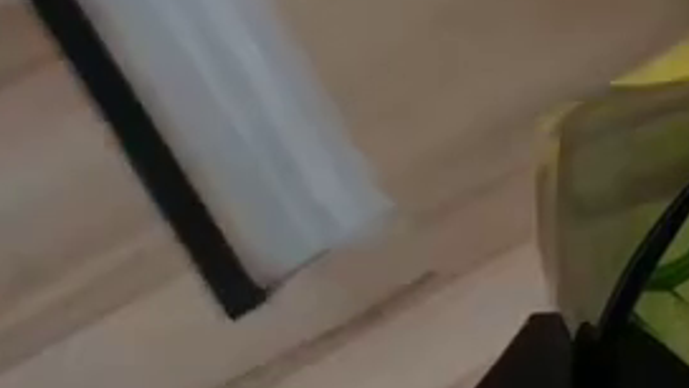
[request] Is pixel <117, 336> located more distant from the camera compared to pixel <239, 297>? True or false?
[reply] true
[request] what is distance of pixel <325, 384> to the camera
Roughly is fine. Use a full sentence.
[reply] From the viewpoint of this photo, pixel <325, 384> is 40 cm away.
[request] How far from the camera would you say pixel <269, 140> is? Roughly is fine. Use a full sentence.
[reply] The range from the camera to pixel <269, 140> is 26 cm.
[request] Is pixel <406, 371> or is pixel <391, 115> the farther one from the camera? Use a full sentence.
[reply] Measured from the camera, the farther of pixel <406, 371> and pixel <391, 115> is pixel <406, 371>.
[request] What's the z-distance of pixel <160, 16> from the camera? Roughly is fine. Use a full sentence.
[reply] The image puts pixel <160, 16> at a depth of 26 cm.
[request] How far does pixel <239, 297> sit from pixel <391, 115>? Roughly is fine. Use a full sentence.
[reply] Pixel <239, 297> lies at a distance from pixel <391, 115> of about 7 cm.
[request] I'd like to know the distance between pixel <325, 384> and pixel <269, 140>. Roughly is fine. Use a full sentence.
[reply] Measured in 3D, the distance from pixel <325, 384> to pixel <269, 140> is 18 cm.
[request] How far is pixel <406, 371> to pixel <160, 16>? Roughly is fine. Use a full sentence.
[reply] A string stretched from pixel <406, 371> to pixel <160, 16> would measure 22 cm.
